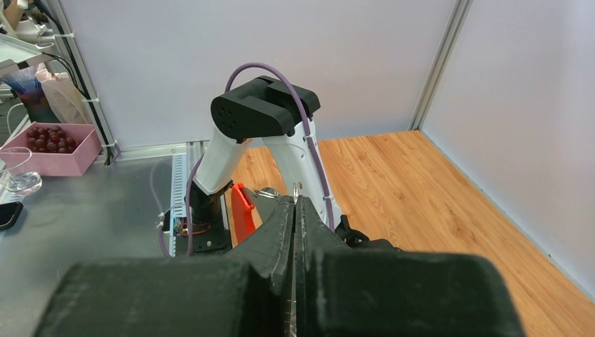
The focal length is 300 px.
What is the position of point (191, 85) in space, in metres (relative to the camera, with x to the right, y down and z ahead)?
(-0.281, -0.221, 0.816)

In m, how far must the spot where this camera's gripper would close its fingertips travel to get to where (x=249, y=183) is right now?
0.679

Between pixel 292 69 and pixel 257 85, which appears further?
pixel 292 69

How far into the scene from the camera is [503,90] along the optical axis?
779 millimetres

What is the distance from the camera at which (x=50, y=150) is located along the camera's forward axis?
776 mm

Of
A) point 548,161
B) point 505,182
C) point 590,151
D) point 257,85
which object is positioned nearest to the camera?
point 257,85

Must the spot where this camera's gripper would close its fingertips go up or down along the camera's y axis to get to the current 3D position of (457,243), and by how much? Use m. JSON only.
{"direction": "down", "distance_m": 0.166}

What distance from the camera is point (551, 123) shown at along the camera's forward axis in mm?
678

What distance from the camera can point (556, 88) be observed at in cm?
66.2

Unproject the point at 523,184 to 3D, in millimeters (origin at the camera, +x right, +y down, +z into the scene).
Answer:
(580, 46, 754)

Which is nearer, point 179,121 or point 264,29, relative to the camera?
point 264,29

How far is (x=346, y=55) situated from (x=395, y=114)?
31.5 centimetres

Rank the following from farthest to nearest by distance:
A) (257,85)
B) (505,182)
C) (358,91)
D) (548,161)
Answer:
(358,91)
(505,182)
(548,161)
(257,85)

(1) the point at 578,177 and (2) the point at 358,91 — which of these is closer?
(1) the point at 578,177

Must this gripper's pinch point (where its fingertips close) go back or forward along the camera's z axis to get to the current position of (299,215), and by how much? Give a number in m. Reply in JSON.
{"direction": "back", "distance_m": 0.036}

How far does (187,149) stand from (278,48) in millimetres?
397

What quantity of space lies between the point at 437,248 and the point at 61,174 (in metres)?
0.951

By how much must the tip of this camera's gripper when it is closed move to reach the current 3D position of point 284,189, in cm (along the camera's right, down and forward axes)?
(-2.1, 4.2, 66.1)

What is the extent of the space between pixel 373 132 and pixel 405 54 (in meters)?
0.287

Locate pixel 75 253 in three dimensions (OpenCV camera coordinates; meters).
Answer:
(-0.456, 0.180, 0.621)

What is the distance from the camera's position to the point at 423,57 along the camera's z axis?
37.56 inches

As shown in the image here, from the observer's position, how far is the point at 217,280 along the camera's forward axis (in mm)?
33

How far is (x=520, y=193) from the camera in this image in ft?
2.515

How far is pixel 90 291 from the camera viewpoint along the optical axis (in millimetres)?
32

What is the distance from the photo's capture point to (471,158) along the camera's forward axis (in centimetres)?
89.9

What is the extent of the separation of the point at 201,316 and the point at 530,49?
92.8 cm

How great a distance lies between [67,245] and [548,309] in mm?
1003
